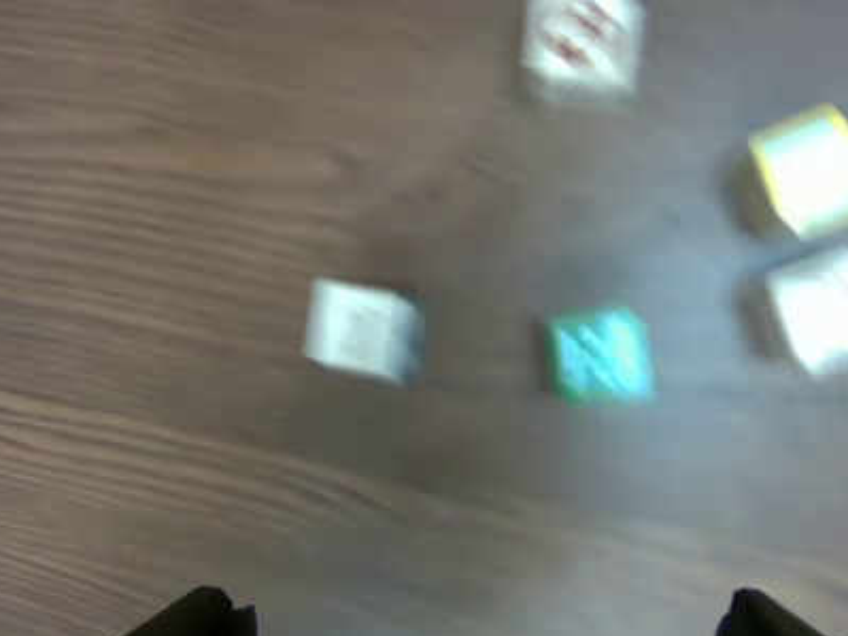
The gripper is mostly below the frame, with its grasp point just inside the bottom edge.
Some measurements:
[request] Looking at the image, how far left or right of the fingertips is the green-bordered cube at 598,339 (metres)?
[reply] Estimate: 0.047 m right.
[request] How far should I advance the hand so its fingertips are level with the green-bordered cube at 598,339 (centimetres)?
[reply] Approximately 14.9 cm.
